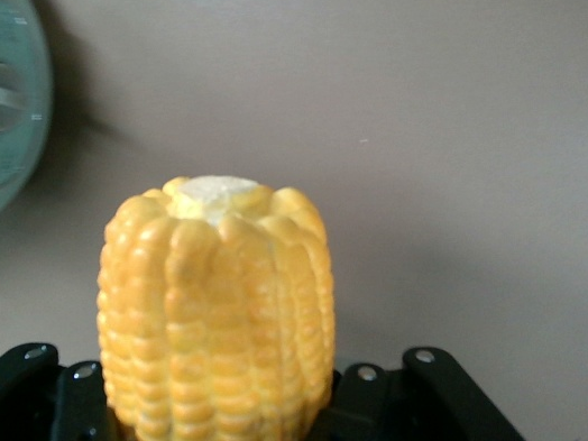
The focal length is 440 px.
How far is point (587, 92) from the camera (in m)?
0.281
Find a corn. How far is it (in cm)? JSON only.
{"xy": [217, 320], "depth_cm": 8.1}
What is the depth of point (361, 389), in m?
0.105
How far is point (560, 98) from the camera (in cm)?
28.4
